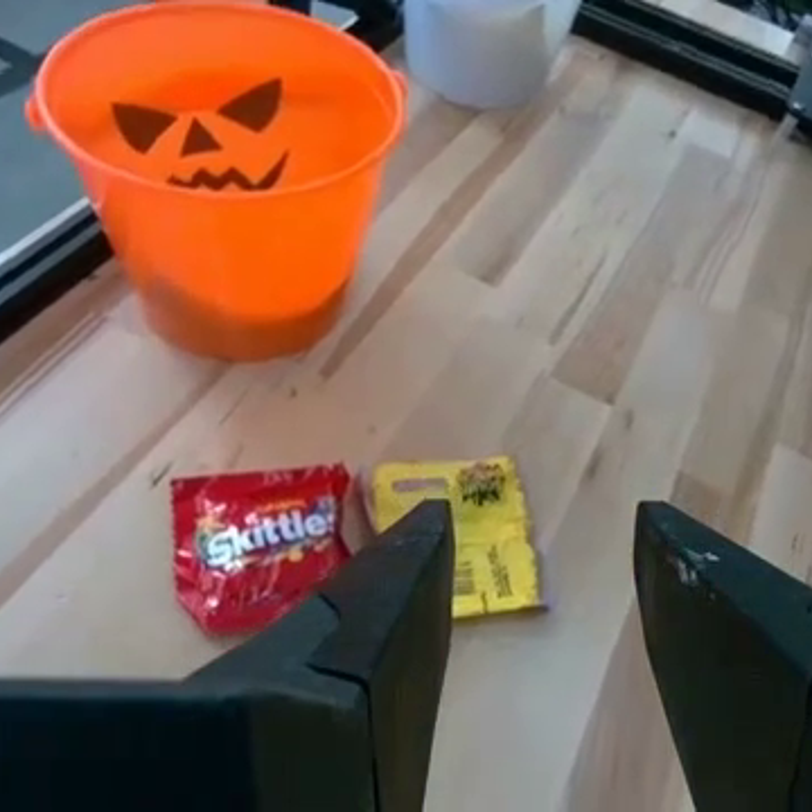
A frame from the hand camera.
Prompt: Under 10 centimetres from my fingertips to the red candy packet @ <258, 519>?
a) No
b) Yes
Response: a

Prompt: How much do the fingers need to go left or right to get in line with the yellow packet @ <477, 483>, in centimeters?
Response: 1.5 centimetres to the left

Prompt: Is the gripper to the left of the orange bucket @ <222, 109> in the image?
a) Yes
b) No
Response: b

Prompt: The yellow packet @ <477, 483> is how far from the camera?
a) 84.6 centimetres
b) 21.4 centimetres
c) 33.8 centimetres
d) 53.5 centimetres
Response: c

